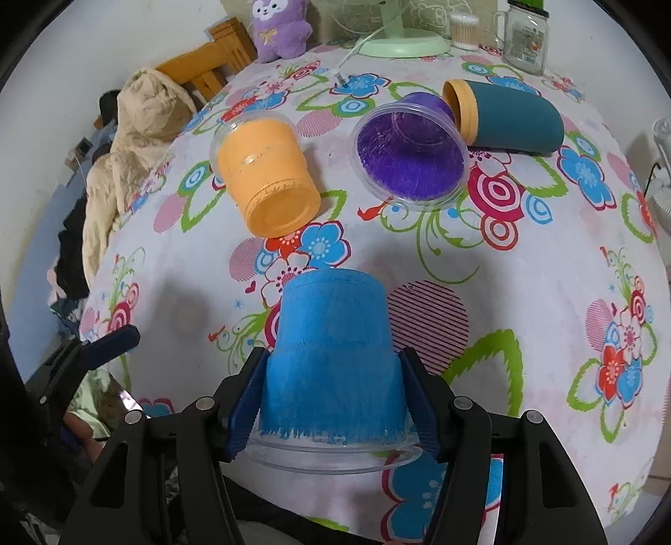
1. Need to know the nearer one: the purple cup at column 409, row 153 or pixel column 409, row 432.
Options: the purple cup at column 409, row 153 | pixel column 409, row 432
pixel column 409, row 432
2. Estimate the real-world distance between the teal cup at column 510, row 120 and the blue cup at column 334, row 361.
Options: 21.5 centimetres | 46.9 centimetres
21.5 centimetres
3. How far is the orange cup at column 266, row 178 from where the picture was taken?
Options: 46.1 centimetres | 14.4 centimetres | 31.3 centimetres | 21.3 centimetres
14.4 centimetres
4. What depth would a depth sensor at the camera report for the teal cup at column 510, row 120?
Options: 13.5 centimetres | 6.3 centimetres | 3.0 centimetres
13.5 centimetres
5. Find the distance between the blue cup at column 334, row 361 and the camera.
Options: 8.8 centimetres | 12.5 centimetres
8.8 centimetres
